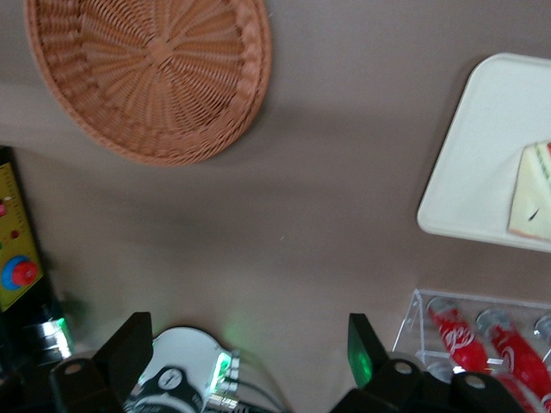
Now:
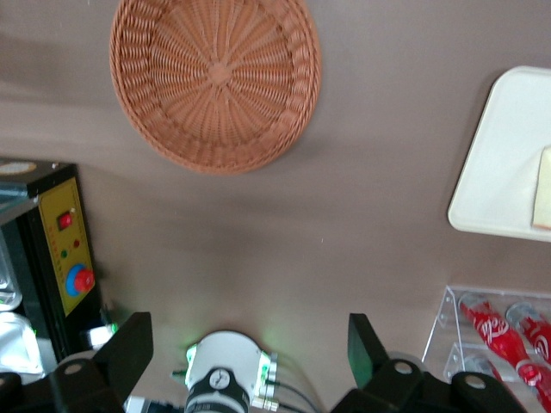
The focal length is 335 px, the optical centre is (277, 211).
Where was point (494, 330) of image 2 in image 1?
[458, 341]
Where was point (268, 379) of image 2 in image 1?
[228, 377]
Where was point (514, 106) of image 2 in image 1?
[493, 98]
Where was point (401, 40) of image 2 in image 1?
[367, 17]
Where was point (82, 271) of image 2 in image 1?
[21, 264]
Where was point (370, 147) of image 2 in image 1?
[332, 139]
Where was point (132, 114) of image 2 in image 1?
[59, 95]
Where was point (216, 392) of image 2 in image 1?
[165, 394]
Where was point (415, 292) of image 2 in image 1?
[381, 294]
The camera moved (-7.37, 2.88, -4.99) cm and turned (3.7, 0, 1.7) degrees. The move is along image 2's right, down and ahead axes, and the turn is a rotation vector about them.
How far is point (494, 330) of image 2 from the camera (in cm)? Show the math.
Match in image 1: (458, 341)
Lens distortion: small
Corrected for the turn = (458, 341) rotated by (-3.7, 0, -1.7) degrees = (467, 361)
Disparity in y = 361 − 330 = 31 px
Pixels from centre = 361 − 211 = 150 px
Depth = (focal length × move down − pixels from centre × move ahead) / disparity = (335 × 2.88 − 150 × (-4.99)) / 31 = (964.8 − (-748.5)) / 31 = 1713.3 / 31 = 55.3 cm
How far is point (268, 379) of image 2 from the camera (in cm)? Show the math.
Match in image 1: (228, 377)
Lens distortion: small
Corrected for the turn = (228, 377) rotated by (-3.7, 0, -1.7) degrees = (232, 406)
Disparity in x = 232 − 268 = -36 px
Pixels from centre = 232 − 277 = -45 px
Depth = (focal length × move right − pixels from centre × move ahead) / disparity = (335 × (-7.37) − (-45) × (-4.99)) / (-36) = (-2468.95 − 224.55) / (-36) = -2693.5 / (-36) = 74.8 cm
